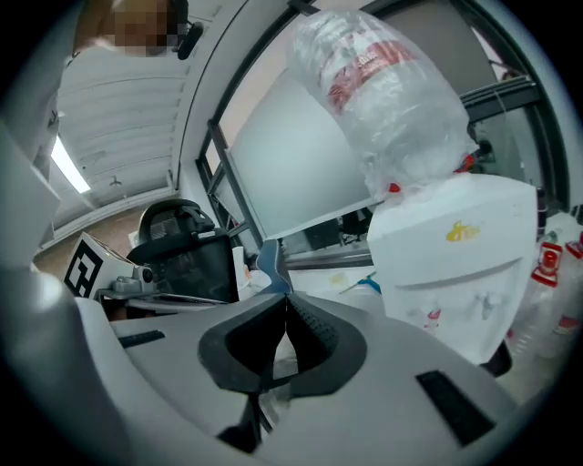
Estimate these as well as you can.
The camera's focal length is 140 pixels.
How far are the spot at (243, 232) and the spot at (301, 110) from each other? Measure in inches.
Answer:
approx. 72.8 inches
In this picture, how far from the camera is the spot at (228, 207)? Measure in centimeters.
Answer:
approx. 208.6 centimeters
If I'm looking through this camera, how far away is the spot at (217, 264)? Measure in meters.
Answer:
approx. 0.519 meters
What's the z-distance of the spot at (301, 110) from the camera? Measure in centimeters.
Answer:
approx. 80.1 centimeters
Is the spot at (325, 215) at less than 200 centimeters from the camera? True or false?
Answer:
true
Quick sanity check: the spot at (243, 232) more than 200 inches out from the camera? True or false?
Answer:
false
